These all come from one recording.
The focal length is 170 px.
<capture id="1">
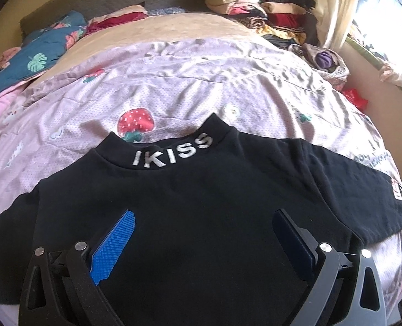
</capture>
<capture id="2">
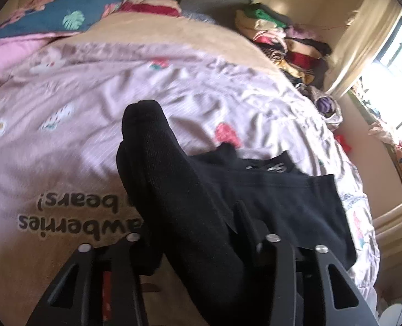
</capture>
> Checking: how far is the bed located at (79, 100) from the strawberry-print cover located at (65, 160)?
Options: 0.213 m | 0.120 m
0.120 m
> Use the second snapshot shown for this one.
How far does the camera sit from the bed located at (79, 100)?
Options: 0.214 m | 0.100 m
0.214 m
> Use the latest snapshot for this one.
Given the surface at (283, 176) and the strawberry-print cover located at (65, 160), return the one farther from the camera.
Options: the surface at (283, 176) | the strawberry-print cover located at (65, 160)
the surface at (283, 176)
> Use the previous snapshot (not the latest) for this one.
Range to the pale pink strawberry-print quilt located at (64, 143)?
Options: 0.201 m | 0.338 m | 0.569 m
0.201 m
